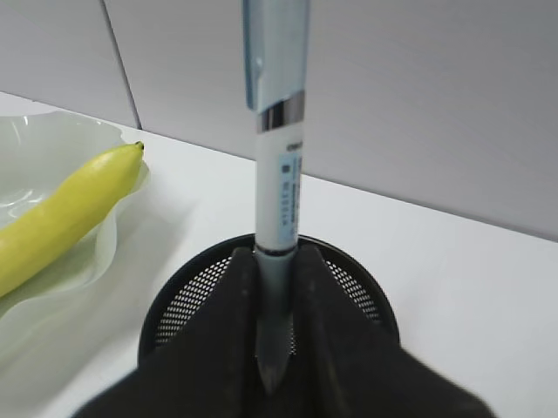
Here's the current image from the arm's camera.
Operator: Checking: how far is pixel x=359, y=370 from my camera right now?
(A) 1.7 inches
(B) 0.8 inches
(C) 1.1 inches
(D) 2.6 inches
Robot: (D)
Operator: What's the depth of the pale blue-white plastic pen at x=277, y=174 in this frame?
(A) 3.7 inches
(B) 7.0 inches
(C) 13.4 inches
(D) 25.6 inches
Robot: (A)
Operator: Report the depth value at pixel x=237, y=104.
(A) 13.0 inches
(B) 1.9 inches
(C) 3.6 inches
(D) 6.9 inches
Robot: (A)
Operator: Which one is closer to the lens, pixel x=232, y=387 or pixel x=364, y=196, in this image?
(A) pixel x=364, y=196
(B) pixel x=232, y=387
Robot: (B)
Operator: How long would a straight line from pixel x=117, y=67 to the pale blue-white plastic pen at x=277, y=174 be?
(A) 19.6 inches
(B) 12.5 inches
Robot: (B)
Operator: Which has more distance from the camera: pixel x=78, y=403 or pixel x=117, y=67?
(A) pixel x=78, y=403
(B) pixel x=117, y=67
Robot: (B)
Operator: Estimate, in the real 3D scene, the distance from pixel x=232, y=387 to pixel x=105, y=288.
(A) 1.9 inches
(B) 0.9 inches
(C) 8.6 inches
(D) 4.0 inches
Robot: (C)
